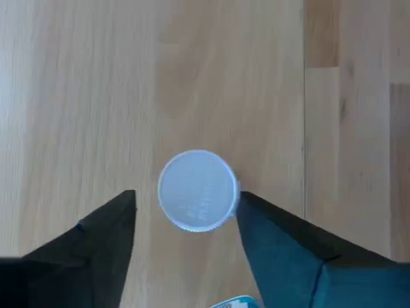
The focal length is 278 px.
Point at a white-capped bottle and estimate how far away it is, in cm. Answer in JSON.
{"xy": [198, 190], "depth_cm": 8.9}
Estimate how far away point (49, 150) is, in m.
0.170
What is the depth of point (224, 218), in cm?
8.6
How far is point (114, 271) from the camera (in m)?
0.075
